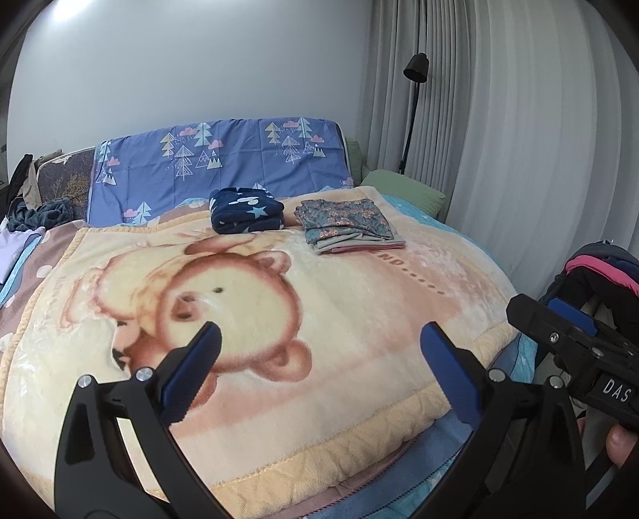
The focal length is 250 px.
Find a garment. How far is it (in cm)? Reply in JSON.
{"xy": [322, 218], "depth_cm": 60.8}
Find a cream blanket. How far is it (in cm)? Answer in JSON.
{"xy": [320, 381], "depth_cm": 28.0}
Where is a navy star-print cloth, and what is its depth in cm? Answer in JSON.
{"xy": [238, 209], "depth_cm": 68.1}
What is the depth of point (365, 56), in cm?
140.5
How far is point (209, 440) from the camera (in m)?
0.186
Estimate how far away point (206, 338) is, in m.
0.092
